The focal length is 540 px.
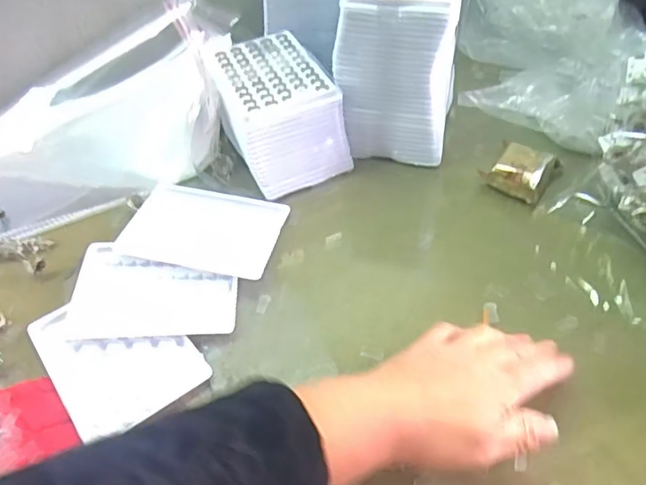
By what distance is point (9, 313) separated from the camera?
0.445 meters

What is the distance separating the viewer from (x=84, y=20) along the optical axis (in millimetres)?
587

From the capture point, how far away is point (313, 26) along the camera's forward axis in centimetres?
53.5

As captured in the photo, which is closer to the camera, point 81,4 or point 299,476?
point 299,476

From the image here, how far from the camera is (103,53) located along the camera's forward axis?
0.592 m

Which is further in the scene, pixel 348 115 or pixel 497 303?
pixel 348 115

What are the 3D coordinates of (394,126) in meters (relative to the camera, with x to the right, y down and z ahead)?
(0.066, -0.108, 0.498)

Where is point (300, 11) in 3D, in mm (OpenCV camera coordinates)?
(-22, -227, 527)

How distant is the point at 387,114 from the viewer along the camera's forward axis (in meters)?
0.493

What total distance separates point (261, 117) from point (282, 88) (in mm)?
40

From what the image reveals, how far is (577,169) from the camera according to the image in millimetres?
505

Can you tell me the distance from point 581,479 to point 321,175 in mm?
324

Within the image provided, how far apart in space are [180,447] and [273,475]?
4.2 cm

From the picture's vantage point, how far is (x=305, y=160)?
1.631ft

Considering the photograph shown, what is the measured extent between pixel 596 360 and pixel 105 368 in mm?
355

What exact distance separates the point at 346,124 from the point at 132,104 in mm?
258

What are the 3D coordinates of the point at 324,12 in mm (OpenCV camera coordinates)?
(1, -226, 526)

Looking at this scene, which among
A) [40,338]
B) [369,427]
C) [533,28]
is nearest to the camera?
[369,427]

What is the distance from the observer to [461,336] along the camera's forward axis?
0.358 metres

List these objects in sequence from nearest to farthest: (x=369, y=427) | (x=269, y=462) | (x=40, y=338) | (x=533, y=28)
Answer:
(x=269, y=462)
(x=369, y=427)
(x=40, y=338)
(x=533, y=28)

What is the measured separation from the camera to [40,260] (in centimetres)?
46.1

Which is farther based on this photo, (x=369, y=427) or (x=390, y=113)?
(x=390, y=113)

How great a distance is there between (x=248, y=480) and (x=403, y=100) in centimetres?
35.4
